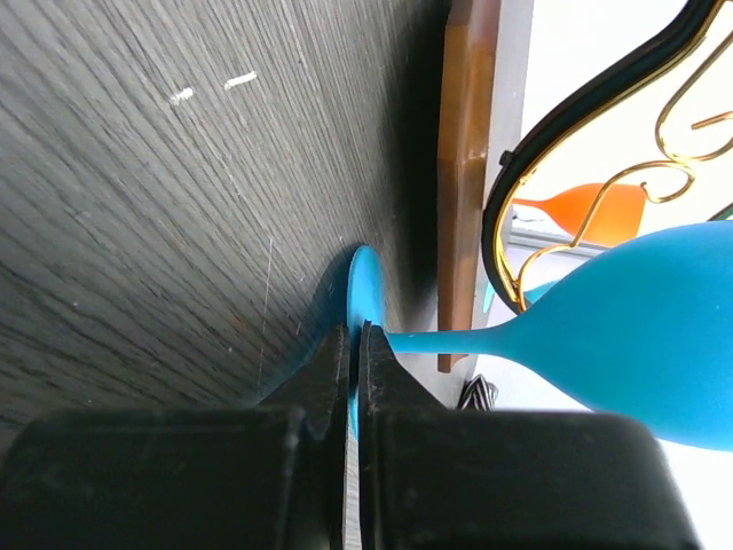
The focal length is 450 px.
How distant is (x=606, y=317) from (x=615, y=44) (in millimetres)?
562

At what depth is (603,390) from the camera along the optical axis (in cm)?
15.3

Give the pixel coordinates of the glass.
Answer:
(619, 332)

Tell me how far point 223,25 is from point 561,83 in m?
0.661

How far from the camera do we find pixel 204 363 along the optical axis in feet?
0.334

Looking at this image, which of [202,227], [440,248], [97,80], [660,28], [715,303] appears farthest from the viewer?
[660,28]

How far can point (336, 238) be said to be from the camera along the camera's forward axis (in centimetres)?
15.4

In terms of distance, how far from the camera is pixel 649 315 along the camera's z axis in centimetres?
14.6

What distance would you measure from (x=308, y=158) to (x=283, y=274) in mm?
33

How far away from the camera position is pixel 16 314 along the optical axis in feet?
0.202

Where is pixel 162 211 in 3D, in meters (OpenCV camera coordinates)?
(-0.036, -0.013, 0.082)

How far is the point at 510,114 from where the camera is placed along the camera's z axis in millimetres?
528

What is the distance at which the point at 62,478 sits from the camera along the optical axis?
3.2 cm

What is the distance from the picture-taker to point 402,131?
0.640ft

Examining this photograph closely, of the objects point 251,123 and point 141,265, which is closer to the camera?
point 141,265

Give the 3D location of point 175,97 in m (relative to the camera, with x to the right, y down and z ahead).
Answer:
(-0.033, -0.032, 0.079)

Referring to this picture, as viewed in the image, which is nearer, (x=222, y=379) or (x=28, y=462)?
(x=28, y=462)

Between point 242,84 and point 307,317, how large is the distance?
0.074 meters
